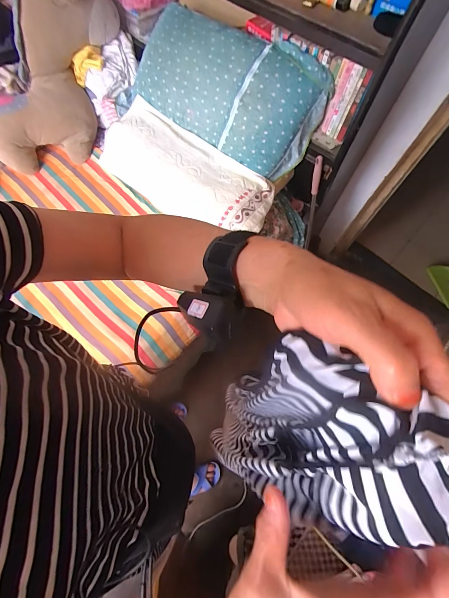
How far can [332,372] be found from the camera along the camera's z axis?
18.8 cm

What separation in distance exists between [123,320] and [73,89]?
874mm

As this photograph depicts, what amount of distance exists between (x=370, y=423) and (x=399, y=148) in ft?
3.957

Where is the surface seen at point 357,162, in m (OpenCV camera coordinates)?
(0.487, -0.506, 1.167)

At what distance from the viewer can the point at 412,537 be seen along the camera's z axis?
0.161 m

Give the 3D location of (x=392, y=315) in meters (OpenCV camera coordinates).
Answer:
(0.096, 0.009, 0.183)

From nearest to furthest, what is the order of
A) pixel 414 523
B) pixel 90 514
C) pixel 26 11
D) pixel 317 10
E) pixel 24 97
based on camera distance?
pixel 414 523, pixel 90 514, pixel 317 10, pixel 26 11, pixel 24 97

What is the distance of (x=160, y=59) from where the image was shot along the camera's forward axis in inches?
40.85

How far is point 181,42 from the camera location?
100.8cm

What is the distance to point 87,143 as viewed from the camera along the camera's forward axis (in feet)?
3.724

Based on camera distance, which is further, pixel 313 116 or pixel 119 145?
pixel 119 145

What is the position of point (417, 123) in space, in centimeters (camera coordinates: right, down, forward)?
(60.9, -56.2, 101.2)

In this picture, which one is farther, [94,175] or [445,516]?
[94,175]

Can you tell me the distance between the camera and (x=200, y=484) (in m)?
1.287

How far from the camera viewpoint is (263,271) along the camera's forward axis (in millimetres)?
242

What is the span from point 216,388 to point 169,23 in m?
1.380

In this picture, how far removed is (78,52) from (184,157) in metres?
0.529

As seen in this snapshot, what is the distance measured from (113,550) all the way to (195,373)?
102.2cm

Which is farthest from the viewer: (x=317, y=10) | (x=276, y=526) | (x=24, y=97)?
(x=24, y=97)

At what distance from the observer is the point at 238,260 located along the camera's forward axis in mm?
264

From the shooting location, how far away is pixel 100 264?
34.1cm

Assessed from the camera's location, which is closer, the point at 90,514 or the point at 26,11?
the point at 90,514

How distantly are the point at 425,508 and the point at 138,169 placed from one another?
3.810ft
